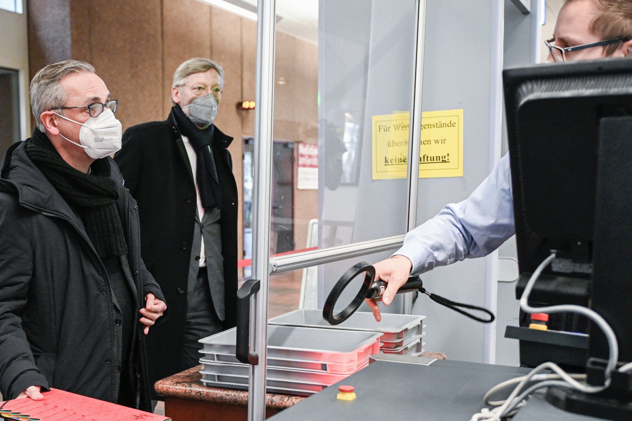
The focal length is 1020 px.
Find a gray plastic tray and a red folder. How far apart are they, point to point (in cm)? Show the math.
Gray plastic tray: pixel (303, 346), depth ≈ 220.1 cm
Red folder: pixel (84, 420), depth ≈ 178.5 cm
Difference across the image ≈ 38.8 cm
Depth difference = 220.1 - 178.5 = 41.6 cm
Total distance = √(difference across the image² + depth difference²) = √(38.8² + 41.6²) = 56.9 cm
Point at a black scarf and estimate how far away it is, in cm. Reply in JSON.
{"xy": [84, 194], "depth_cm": 248.0}
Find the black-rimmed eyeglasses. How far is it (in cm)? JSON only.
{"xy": [565, 51], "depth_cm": 183.3}
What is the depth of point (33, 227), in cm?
233.8
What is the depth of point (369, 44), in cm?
299.2
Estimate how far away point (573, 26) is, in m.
1.826
